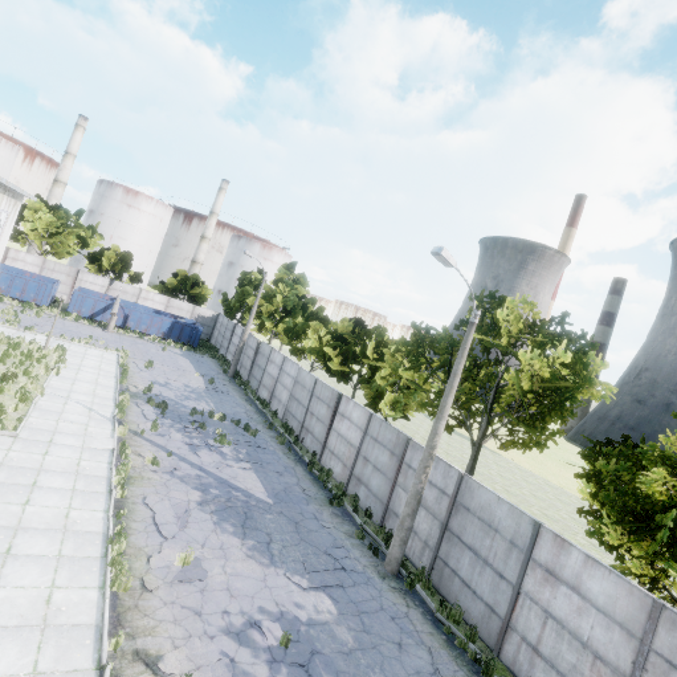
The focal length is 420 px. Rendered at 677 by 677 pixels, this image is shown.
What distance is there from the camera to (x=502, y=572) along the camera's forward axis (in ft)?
41.2

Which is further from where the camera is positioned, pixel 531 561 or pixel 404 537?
pixel 404 537

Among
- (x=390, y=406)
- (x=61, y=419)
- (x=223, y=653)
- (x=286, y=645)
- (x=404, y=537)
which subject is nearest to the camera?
(x=223, y=653)

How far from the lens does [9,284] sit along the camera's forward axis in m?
34.5

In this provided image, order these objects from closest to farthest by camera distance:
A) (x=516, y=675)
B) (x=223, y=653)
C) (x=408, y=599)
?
(x=223, y=653)
(x=516, y=675)
(x=408, y=599)

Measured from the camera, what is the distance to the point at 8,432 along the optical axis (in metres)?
14.0

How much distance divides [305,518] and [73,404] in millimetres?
11224

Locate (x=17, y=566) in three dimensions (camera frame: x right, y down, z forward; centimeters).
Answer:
(-681, 480, 919)

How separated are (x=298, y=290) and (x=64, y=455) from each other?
27.4m

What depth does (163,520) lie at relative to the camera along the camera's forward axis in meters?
12.6

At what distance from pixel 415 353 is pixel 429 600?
867 cm

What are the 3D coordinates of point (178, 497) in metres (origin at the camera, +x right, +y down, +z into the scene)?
(-5.27, 5.15, 14.14)

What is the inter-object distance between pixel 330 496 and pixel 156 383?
44.7 ft

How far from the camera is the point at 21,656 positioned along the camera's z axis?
746 centimetres

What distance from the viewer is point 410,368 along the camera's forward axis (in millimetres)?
17523

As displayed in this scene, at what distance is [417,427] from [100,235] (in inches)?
1645

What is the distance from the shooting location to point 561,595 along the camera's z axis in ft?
36.5

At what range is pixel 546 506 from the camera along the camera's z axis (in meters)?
29.8

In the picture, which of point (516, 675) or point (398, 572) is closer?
point (516, 675)

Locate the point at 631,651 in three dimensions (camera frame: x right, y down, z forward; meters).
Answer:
(6.23, 6.63, 9.72)

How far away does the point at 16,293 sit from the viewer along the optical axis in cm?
3486

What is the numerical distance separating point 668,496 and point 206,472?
14.6 m
